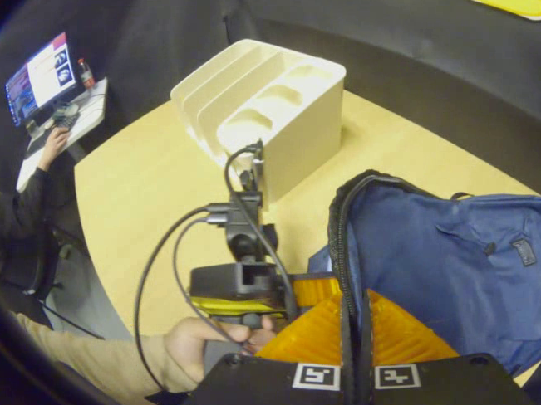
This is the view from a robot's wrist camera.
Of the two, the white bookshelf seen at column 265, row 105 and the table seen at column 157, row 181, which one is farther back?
The table.

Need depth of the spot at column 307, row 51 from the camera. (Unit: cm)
69.4 cm.

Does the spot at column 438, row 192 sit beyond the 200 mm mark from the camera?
Yes.

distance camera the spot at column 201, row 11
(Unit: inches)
30.2 in.

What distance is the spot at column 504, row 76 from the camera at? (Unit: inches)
10.5 in.

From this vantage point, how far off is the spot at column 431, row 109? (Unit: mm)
457 mm.

